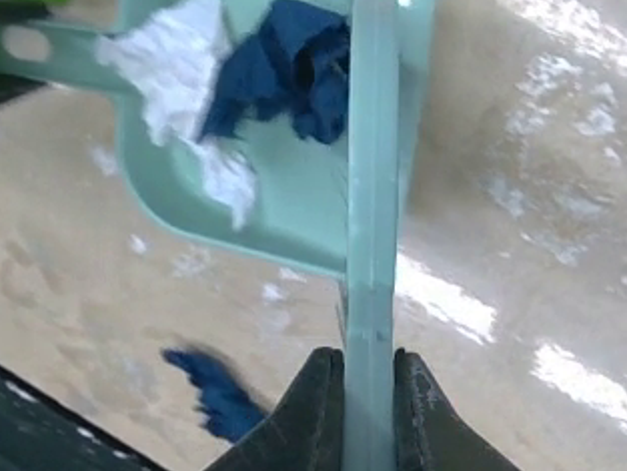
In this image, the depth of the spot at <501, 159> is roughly 36.8 cm.
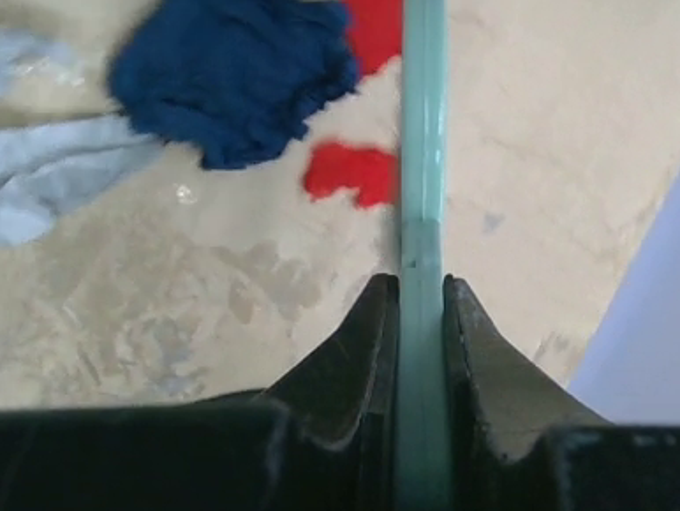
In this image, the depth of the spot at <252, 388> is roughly 39.8 cm.
